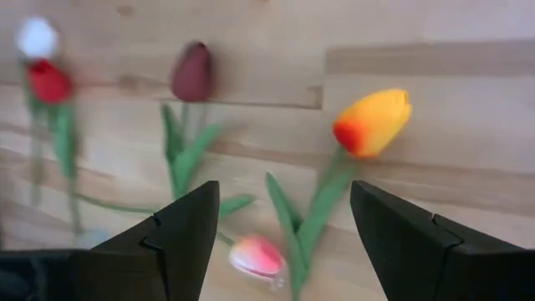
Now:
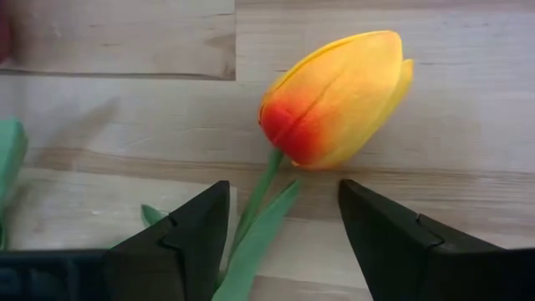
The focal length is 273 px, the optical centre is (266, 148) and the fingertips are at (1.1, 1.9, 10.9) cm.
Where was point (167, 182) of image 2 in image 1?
[279, 164]
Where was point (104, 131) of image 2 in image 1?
[247, 134]
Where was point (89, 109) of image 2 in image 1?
[240, 122]
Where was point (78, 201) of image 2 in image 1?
[227, 171]
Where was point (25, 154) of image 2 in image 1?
[205, 144]
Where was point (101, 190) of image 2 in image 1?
[242, 166]
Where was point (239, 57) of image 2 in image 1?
[324, 98]
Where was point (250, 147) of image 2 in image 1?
[326, 146]
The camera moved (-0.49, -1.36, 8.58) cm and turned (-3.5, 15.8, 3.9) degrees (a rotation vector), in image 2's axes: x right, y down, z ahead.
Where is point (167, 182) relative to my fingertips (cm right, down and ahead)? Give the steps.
Match in image 1: (279, 164)
Lens distortion: small
With the camera's turn undone = (279, 164) rotated by (3.5, -15.8, -3.9) degrees = (203, 149)
Shift in x = 203 - 167 = 36 px
Pixels from centre = 203 - 266 = -63 px
Depth = (focal length * move right - pixels from centre * move ahead) / shift = (273 * (-0.49) - (-63) * 8.58) / 36 = (-133.77 - (-540.54)) / 36 = 406.77 / 36 = 11.3 cm
Right of the camera = (x - centre x) * depth / focal length = (167 - 266) * 11.3 / 273 = -4.1 cm
Down from the camera = (y - centre y) * depth / focal length = (182 - 148) * 11.3 / 273 = 1.4 cm
Offset = (right, down, depth) - fingertips = (-4.1, 1.4, 11.3) - (1.1, 1.9, 10.9) = (-5.2, -0.5, 0.4) cm
Between the fingers? no
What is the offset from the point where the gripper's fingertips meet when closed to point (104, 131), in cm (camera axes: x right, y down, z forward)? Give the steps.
Match in image 1: (247, 134)
Lens distortion: small
With the camera's turn undone = (247, 134) rotated by (3.5, -15.8, -3.9) degrees = (166, 120)
Shift in x = 166 - 104 = 62 px
Pixels from centre = 166 - 266 = -100 px
Depth = (focal length * move right - pixels from centre * move ahead) / shift = (273 * (-0.49) - (-100) * 8.58) / 62 = (-133.77 - (-858)) / 62 = 724.23 / 62 = 11.7 cm
Right of the camera = (x - centre x) * depth / focal length = (104 - 266) * 11.7 / 273 = -6.9 cm
Down from the camera = (y - centre y) * depth / focal length = (131 - 148) * 11.7 / 273 = -0.7 cm
Offset = (right, down, depth) - fingertips = (-6.9, -0.7, 11.7) - (1.1, 1.9, 10.9) = (-8.0, -2.6, 0.8) cm
Between the fingers? no
